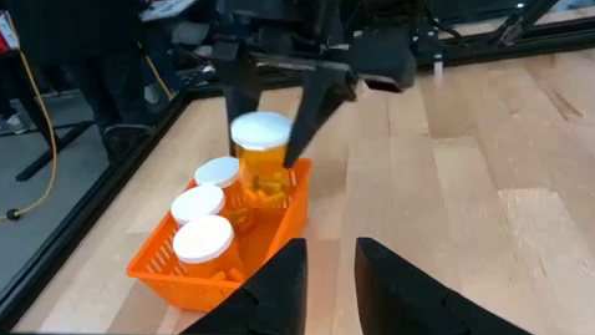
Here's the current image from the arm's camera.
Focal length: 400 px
By my estimate, point (471,96) is 53 cm from the camera.
By my estimate, point (564,62) is 56 cm from the camera.
Point (554,112) is at a depth of 46 cm.
By my estimate, point (135,300) is 34 cm from the camera.
The depth of point (204,222) is 32 cm.
The vector from point (471,96) to point (135,300) has a length of 46 cm.
The z-distance from the camera to point (265,197) is 34 cm.
